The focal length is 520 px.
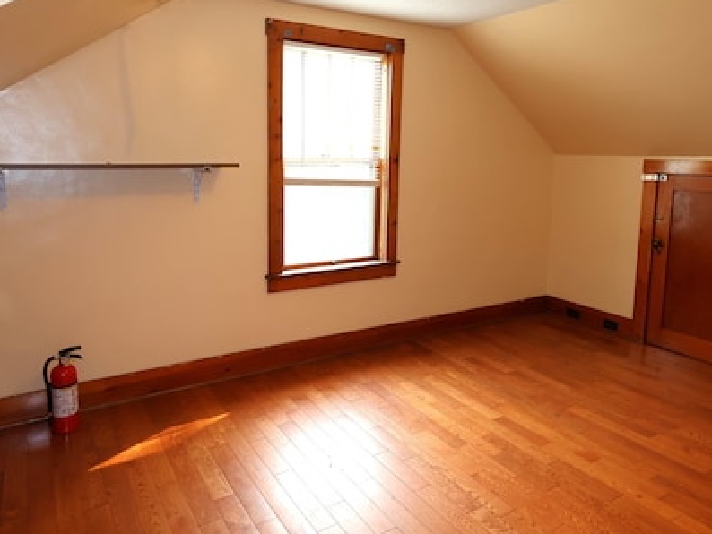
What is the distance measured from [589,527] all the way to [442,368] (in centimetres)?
156

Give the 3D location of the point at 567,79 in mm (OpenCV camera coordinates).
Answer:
(1536, -1370, 3683)

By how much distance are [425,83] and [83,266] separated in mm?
2632

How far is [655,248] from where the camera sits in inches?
157

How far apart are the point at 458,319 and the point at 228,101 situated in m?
2.57

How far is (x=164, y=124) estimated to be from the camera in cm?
283

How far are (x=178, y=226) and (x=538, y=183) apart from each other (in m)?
3.20

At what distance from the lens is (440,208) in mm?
4101

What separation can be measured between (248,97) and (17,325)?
177cm

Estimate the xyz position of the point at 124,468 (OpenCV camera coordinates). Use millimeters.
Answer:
(-1050, 903, 2418)

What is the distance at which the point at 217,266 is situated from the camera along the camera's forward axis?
3.18 meters

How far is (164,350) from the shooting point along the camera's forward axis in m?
3.10

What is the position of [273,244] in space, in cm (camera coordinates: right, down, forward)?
(-54, -16, 334)

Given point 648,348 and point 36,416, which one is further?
point 648,348

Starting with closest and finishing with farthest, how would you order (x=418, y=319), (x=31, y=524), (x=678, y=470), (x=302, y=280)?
(x=31, y=524) → (x=678, y=470) → (x=302, y=280) → (x=418, y=319)

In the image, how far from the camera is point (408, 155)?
383 cm

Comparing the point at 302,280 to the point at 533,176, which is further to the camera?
the point at 533,176

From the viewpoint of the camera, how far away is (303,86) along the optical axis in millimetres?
3337

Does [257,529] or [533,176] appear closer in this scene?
[257,529]

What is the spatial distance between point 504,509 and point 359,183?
225 centimetres

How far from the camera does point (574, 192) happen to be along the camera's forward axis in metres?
4.58

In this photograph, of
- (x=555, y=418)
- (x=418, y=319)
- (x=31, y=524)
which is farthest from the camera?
(x=418, y=319)

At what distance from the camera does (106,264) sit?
284cm
